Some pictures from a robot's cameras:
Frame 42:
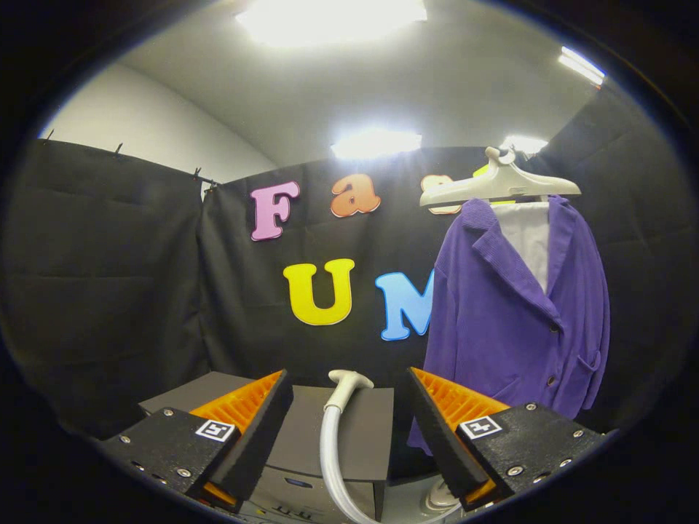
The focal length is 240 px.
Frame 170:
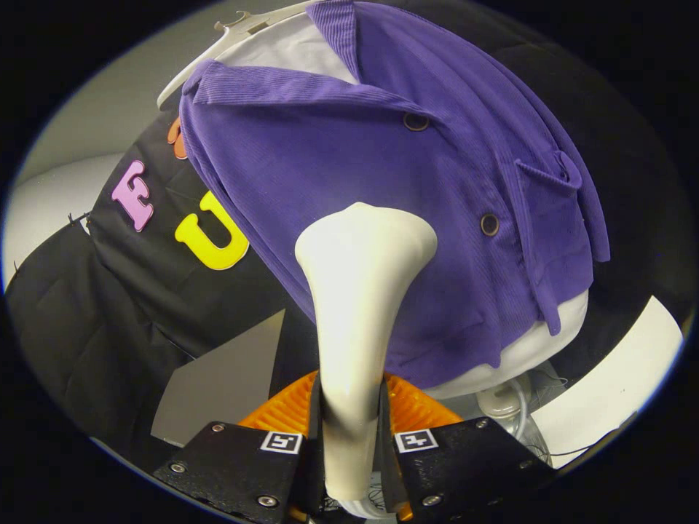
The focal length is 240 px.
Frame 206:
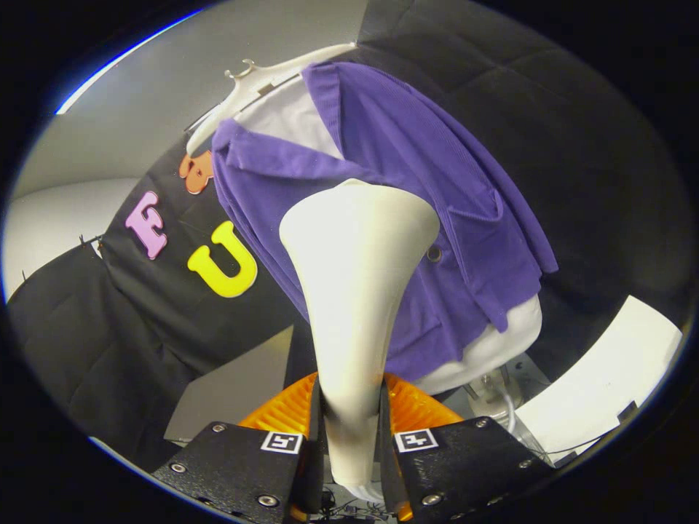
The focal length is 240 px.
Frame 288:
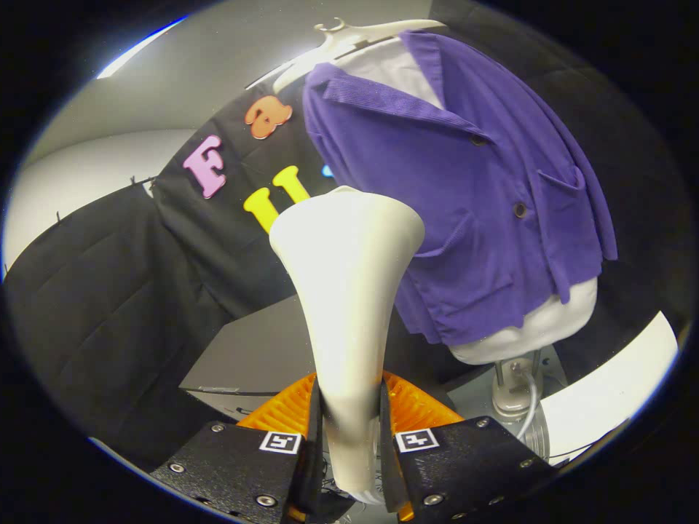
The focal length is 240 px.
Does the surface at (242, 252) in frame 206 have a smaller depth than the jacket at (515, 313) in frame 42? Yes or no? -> no
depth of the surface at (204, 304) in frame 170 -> around 739 mm
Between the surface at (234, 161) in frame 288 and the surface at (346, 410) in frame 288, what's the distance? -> around 823 mm
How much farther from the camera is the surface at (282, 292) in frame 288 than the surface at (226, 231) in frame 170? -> 152 mm
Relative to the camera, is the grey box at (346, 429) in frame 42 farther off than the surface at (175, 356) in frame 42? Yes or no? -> no
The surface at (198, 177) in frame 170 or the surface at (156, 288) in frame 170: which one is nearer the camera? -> the surface at (198, 177) in frame 170
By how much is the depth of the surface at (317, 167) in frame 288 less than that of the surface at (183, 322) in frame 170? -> 129 mm
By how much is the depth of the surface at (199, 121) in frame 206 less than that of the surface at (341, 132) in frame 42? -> 1278 mm
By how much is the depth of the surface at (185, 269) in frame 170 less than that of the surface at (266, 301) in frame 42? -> 246 mm
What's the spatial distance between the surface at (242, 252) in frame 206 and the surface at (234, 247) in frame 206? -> around 31 mm
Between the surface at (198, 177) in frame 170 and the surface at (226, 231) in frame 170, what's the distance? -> around 228 mm
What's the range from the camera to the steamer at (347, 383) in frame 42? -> around 416 mm
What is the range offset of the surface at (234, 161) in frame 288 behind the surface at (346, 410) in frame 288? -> around 567 mm
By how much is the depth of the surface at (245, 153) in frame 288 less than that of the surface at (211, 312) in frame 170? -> 109 mm
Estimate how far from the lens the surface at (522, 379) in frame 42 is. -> around 289 mm
